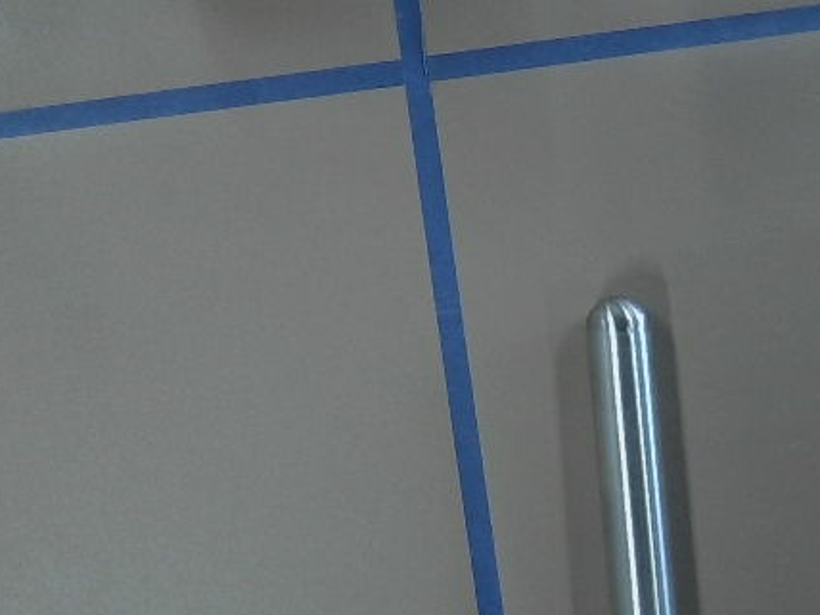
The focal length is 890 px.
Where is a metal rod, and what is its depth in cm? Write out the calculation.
Pixel: (621, 340)
Endpoints: (607, 534), (668, 529)
Span in pixels = sqrt((668 - 607)**2 + (534 - 529)**2) = 61 px
Physical span ~ 2.3 cm
Depth = focal length * physical span / span in pixels = 890 * 2.3 / 61 = 33.6 cm
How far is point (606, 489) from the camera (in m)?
0.34
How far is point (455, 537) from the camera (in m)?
0.35
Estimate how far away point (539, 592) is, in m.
0.35
